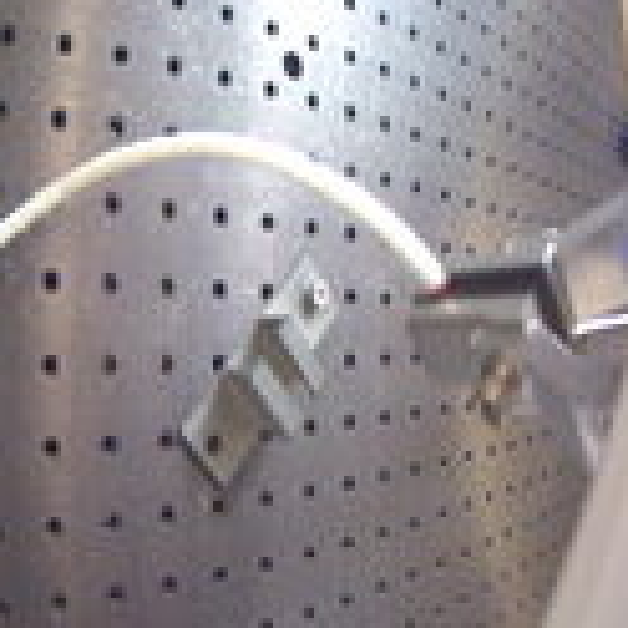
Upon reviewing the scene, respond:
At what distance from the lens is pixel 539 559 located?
0.387m

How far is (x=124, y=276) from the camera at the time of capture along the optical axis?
21.0cm

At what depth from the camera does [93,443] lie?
0.202 meters

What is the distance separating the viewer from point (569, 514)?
0.414 metres

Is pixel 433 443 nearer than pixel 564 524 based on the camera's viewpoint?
Yes

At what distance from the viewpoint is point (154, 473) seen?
21.6 cm

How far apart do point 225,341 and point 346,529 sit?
103 mm

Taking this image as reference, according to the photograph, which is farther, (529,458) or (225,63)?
(529,458)

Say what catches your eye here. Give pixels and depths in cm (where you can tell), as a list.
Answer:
- metal fixture [255, 402]: 22.6 cm
- cable [220, 144]

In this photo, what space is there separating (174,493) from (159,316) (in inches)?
2.29

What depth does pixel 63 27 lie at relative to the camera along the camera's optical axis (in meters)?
0.192

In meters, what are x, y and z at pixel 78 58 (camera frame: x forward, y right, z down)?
(0.196, -0.097, -0.080)

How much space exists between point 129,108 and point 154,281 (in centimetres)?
5.6

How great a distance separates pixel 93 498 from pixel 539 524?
0.332 metres

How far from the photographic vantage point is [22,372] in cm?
18.5

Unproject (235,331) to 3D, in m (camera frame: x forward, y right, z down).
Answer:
(0.239, -0.035, 0.006)

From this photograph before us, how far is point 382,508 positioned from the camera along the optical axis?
289 millimetres

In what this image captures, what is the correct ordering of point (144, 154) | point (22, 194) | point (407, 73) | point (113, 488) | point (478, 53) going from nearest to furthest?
point (144, 154) < point (22, 194) < point (113, 488) < point (407, 73) < point (478, 53)
